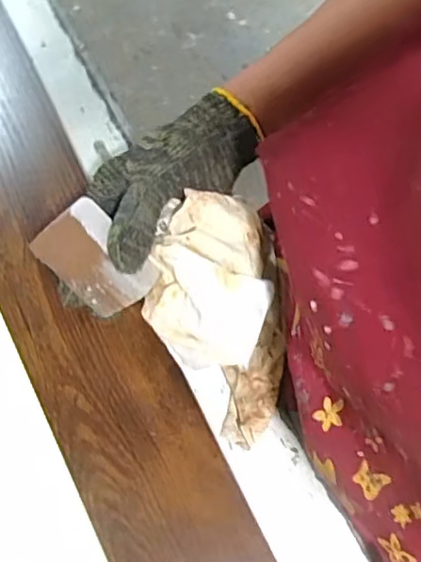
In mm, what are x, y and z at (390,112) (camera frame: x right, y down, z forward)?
(73, -68, 256)

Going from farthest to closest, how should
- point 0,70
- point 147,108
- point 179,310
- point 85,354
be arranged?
point 147,108 > point 0,70 > point 85,354 > point 179,310

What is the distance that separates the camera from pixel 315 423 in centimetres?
34.9

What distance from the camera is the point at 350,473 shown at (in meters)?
0.321

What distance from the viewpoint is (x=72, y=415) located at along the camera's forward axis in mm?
408

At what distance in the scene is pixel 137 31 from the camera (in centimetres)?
168.8

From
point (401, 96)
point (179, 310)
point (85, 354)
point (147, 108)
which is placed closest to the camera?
point (401, 96)

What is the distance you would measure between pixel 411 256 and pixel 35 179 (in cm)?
31.2

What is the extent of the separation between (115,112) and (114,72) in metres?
1.171

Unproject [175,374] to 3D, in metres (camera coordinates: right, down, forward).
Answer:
(-0.025, 0.066, 0.423)

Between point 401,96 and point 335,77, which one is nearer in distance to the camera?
point 401,96

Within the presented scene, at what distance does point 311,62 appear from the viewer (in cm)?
40.6

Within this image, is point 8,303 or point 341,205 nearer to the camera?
point 341,205

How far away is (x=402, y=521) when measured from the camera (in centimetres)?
29.3

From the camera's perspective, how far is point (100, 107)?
21.50 inches

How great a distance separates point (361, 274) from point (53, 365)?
0.779 feet

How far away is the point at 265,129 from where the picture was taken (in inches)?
16.27

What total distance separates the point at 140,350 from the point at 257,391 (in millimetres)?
94

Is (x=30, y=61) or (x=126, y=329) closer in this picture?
(x=126, y=329)

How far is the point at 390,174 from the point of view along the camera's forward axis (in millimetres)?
258

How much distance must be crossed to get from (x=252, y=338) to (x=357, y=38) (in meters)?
0.203

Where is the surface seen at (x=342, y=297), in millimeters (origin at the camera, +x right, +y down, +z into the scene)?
(60, 7, 278)

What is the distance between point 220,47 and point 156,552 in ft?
5.056
